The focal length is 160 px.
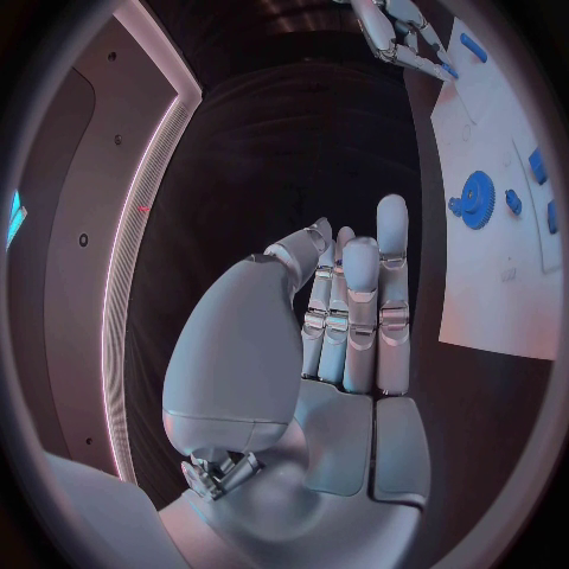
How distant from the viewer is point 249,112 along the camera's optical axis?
763 mm

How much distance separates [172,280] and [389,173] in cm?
111.2

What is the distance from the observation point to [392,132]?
462 mm

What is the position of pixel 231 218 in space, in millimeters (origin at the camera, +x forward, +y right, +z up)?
(680, -247, 240)

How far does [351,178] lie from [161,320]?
1135 millimetres

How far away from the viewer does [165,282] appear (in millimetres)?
817

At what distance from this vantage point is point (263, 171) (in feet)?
2.147

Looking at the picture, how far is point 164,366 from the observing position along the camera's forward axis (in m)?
0.758

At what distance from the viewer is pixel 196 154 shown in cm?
88.3

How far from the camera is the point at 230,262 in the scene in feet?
2.146

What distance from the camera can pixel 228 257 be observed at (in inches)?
25.98

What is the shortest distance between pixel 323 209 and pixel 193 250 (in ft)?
2.106

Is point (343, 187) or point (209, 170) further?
point (209, 170)

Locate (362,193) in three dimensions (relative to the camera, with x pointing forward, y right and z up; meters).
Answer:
(0.496, 0.260, 0.255)

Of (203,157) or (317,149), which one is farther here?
(203,157)

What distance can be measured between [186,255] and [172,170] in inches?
29.68

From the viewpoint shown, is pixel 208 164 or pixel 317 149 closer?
pixel 317 149

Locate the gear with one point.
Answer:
(478, 191)
